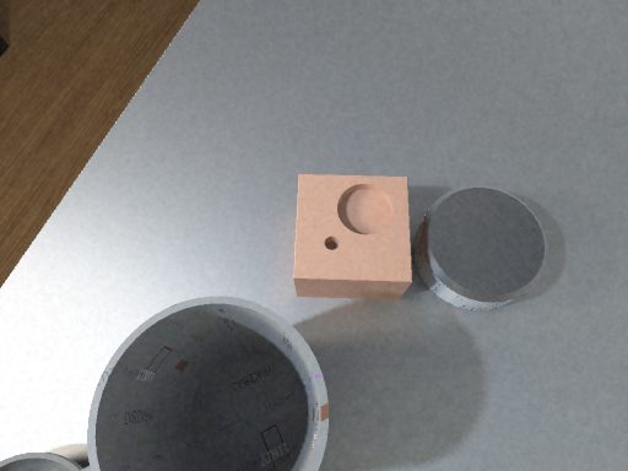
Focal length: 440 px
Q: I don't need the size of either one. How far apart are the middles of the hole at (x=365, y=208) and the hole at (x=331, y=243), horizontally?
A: Approx. 3 cm
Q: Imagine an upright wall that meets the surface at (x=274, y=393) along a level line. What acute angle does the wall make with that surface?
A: Approx. 90 degrees
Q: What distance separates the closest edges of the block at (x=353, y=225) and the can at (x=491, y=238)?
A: Approx. 1 cm
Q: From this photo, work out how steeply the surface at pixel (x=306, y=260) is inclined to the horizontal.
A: Approx. 0 degrees
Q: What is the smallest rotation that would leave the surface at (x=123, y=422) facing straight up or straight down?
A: Approx. 88 degrees
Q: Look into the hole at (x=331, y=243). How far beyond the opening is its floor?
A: Approx. 1 cm
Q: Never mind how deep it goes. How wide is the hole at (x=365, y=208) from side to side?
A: Approx. 4 cm
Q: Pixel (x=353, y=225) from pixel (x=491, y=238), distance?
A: Approx. 9 cm
